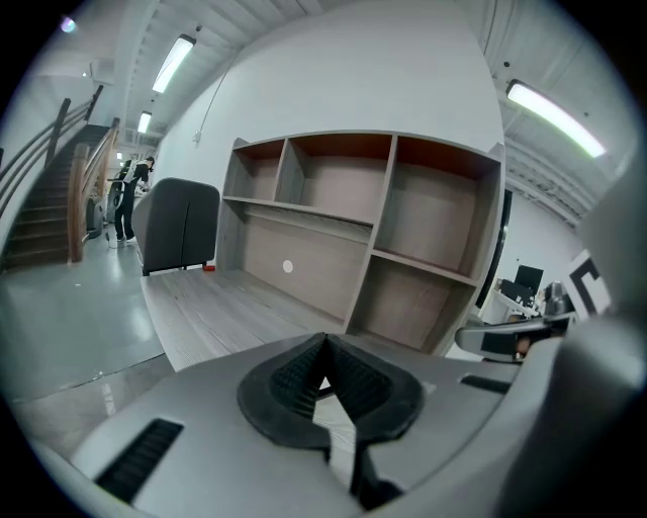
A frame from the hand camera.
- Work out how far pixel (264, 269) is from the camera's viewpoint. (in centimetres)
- 66 centimetres
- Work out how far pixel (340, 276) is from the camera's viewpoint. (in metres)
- 0.51 metres
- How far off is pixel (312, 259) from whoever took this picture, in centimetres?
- 55 centimetres
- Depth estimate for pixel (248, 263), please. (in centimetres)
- 70 centimetres
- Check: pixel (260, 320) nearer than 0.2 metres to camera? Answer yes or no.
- No
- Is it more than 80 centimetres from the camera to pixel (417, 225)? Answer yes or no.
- No
